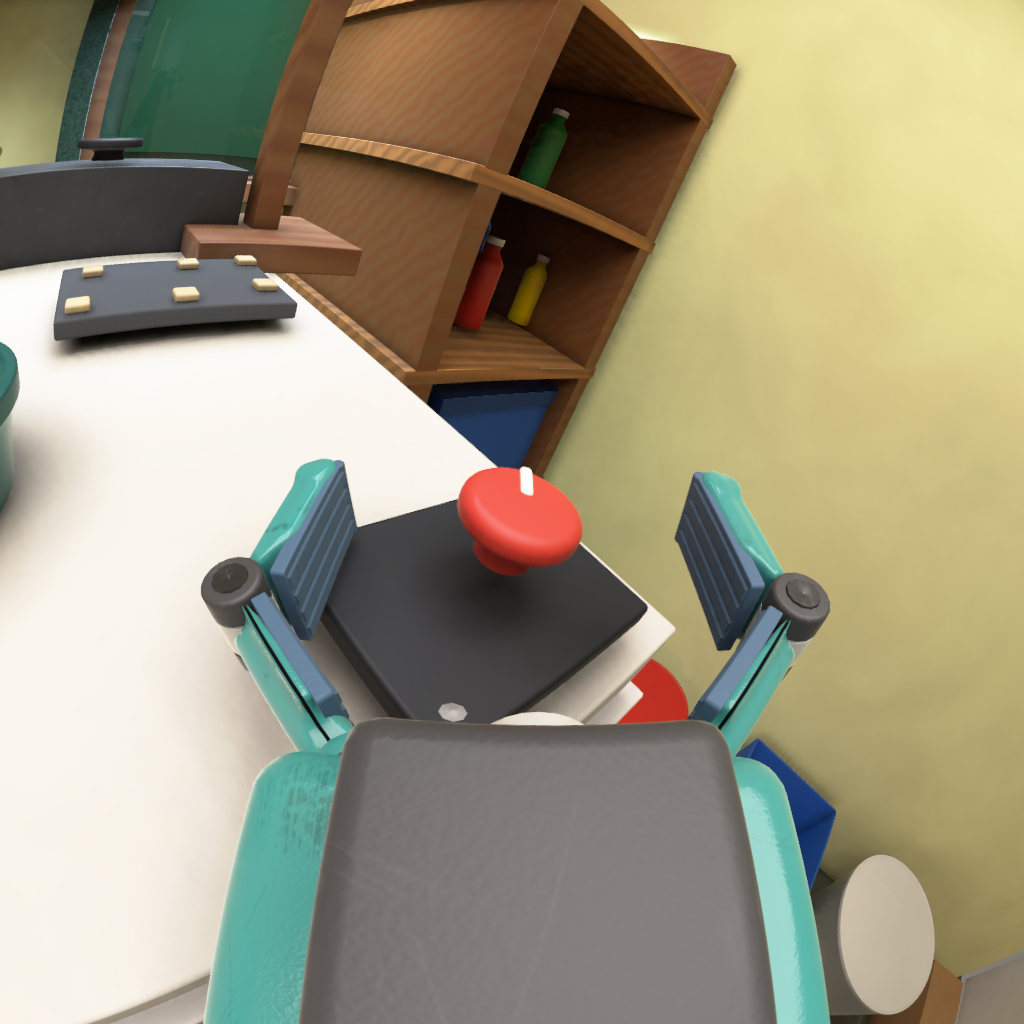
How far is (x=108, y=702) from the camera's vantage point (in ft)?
0.29

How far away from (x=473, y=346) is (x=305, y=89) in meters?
0.70

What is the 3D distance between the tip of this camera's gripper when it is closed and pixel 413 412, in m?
0.15

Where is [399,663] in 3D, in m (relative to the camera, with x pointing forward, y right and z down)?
(0.117, -0.028, 0.038)

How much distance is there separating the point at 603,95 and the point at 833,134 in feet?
1.88

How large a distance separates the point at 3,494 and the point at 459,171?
720mm

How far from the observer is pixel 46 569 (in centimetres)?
10.5

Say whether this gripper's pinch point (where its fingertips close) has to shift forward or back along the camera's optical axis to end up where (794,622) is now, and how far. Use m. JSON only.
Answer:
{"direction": "back", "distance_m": 0.049}

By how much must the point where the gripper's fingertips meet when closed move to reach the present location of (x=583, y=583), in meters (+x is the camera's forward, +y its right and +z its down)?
(0.032, 0.023, 0.028)

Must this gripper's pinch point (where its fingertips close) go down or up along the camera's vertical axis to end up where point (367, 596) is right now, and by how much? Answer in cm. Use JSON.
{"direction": "down", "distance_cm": 2.7}

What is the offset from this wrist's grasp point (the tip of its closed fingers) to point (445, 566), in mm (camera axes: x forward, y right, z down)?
(14, -22, 21)

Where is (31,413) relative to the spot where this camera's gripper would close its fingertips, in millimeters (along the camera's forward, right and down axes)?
(8, -223, -42)

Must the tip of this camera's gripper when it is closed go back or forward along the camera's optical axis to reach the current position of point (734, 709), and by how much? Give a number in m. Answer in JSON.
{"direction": "back", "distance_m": 0.064}

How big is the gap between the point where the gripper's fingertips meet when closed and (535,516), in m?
0.01

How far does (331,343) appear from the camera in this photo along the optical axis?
29.8cm

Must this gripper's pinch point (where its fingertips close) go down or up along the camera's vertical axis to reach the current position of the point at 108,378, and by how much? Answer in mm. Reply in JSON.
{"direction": "up", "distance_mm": 65}

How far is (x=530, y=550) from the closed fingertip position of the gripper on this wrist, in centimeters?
2.1

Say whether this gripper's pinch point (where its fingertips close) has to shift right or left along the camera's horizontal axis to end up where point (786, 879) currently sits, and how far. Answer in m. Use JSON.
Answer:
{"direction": "right", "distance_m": 0.029}

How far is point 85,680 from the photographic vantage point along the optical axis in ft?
0.30

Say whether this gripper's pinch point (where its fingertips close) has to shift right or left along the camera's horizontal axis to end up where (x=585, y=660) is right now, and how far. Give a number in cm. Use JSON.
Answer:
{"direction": "right", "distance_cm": 2.0}
